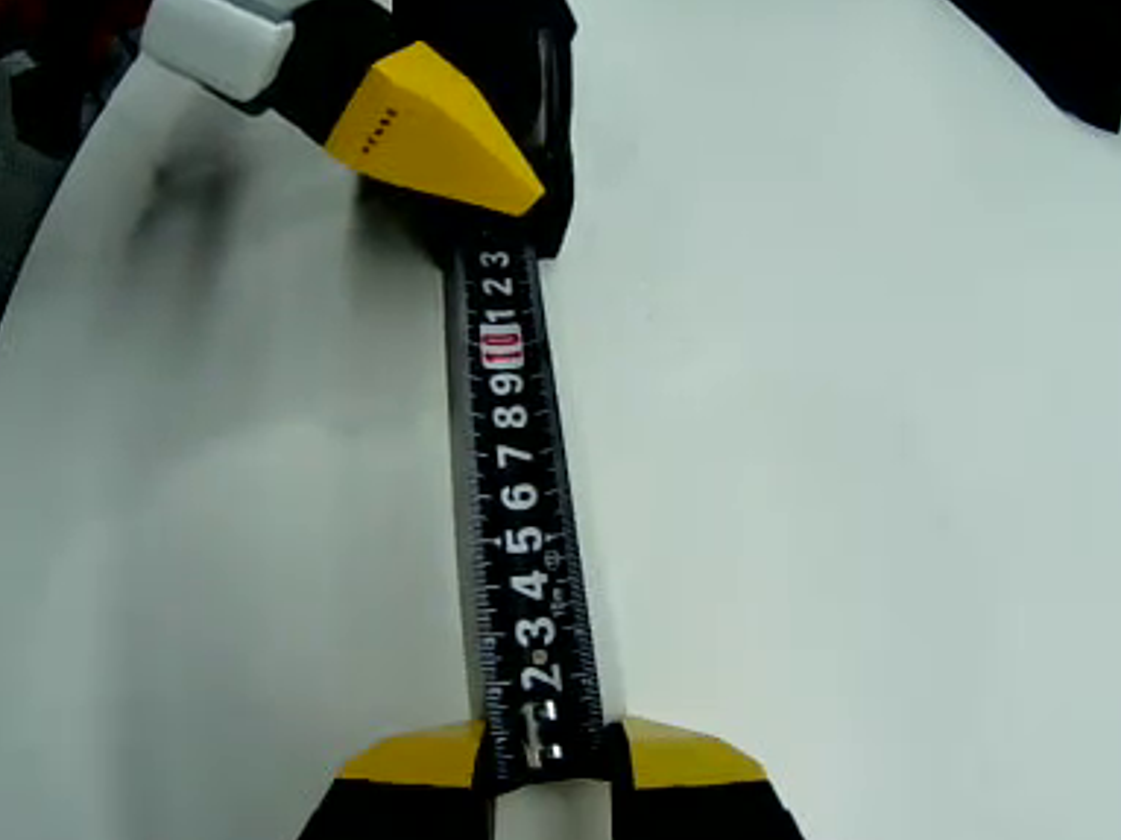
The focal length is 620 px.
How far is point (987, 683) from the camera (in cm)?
12.2
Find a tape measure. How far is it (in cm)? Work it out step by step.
Pixel: (525, 589)
Edges: (460, 521), (570, 506)
Size in pixels = sqrt((570 - 460)^2 + (521 - 506)^2) = 111 px
True size ≈ 2.4 cm
Distance from the camera = focal length * true size / size in pixels = 620 * 2.4 / 111 = 13.4 cm
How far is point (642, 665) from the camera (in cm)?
13.0
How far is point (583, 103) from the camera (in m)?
0.213
